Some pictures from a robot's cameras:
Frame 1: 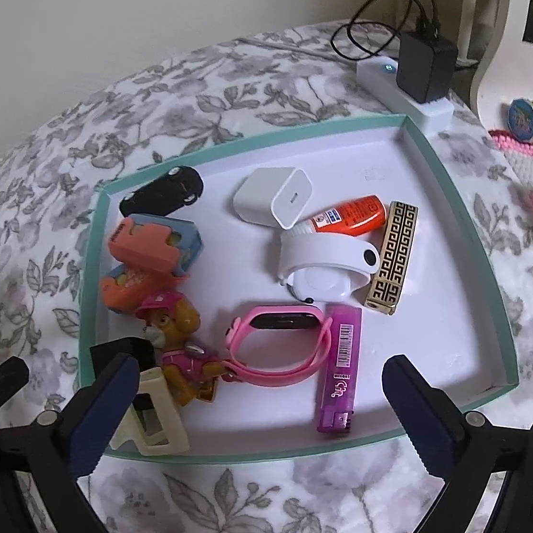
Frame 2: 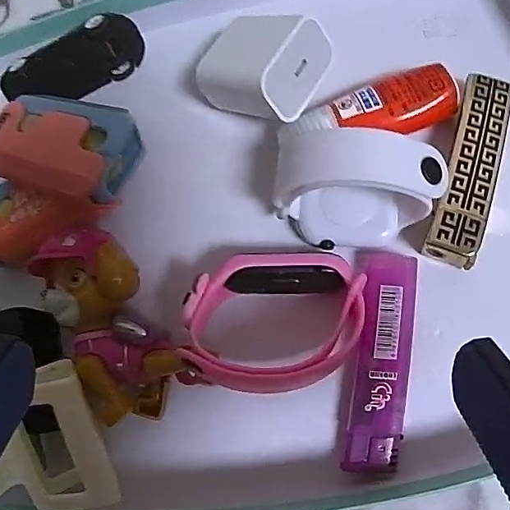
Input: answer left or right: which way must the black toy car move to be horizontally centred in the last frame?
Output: right
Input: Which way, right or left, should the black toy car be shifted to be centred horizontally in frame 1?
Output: right
